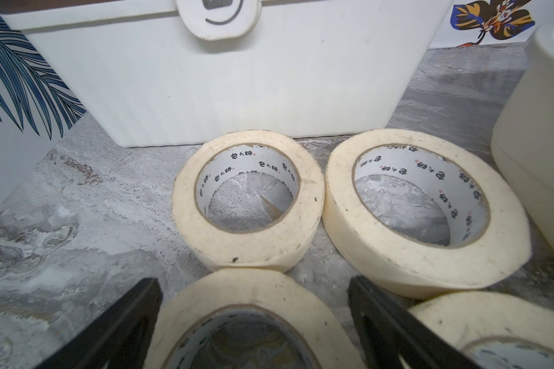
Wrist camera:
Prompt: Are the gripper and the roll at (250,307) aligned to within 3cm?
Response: yes

